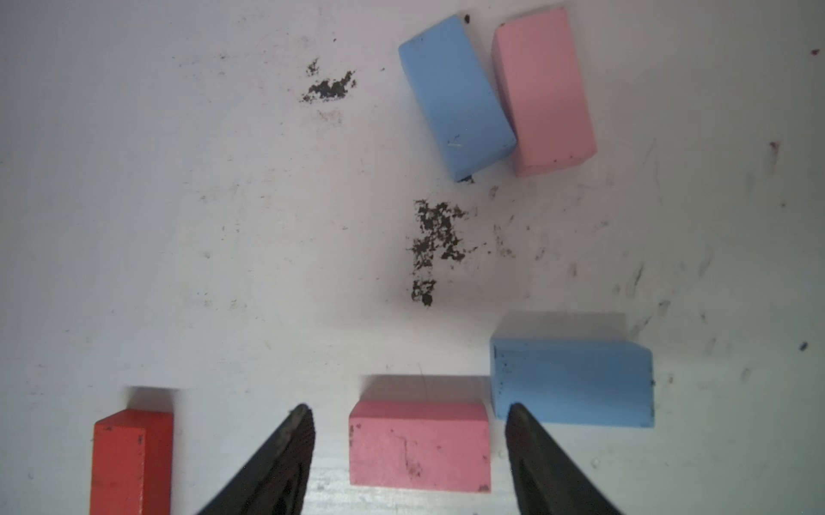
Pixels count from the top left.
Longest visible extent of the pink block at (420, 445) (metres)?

0.060 m.

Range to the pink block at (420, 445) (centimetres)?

12.4 cm.

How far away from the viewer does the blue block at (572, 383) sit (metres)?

0.117 m.

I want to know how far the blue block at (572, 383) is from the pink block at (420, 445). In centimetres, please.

6.8 cm.

